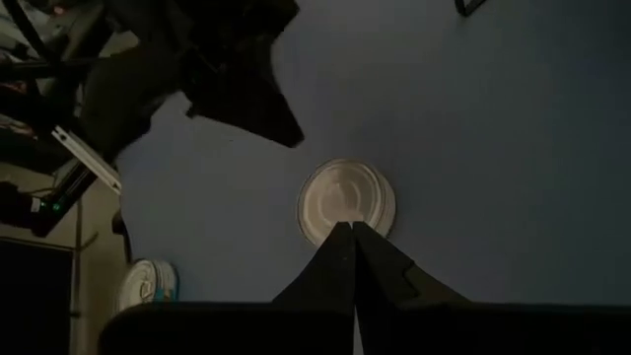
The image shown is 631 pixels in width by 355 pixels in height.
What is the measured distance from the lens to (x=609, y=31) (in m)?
0.239

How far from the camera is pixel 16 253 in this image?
205.3cm

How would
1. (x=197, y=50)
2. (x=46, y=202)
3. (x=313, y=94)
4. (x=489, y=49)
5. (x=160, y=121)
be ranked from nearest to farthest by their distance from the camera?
(x=197, y=50), (x=489, y=49), (x=313, y=94), (x=160, y=121), (x=46, y=202)

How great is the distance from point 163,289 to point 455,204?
332mm

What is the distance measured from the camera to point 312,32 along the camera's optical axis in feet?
1.382

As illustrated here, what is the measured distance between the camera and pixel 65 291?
2119 millimetres

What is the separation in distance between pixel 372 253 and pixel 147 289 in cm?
38.2

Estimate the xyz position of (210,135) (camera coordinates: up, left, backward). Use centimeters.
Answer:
(6.4, 15.7, -46.6)

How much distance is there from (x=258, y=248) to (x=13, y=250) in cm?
258.3

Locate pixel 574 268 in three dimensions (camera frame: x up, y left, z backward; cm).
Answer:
(-5.8, -16.7, -20.6)

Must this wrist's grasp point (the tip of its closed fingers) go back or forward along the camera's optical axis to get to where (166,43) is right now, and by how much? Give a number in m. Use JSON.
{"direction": "forward", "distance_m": 0.079}

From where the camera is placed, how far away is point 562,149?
0.231 m

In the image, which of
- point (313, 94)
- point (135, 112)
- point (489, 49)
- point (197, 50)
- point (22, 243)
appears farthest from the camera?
point (22, 243)

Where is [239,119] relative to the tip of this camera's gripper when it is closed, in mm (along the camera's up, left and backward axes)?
(62, 68, -123)

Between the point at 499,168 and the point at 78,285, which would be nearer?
the point at 499,168

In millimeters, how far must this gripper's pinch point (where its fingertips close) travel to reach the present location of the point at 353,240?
19

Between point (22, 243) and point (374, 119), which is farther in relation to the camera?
point (22, 243)

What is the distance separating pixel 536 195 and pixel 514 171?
0.078 ft

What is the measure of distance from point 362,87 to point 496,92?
0.132 meters

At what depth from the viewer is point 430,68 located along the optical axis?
31.0 centimetres

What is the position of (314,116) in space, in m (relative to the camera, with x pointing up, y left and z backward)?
(0.072, 0.005, -0.370)

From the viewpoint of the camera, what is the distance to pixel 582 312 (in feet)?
0.115

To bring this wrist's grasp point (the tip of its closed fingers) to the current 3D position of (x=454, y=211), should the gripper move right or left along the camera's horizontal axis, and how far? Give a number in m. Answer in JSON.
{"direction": "right", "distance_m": 0.099}

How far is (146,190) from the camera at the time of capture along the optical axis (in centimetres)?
51.1

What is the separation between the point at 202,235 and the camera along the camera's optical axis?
15.98 inches

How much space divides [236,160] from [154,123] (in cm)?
25.3

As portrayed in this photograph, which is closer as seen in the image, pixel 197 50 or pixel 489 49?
pixel 197 50
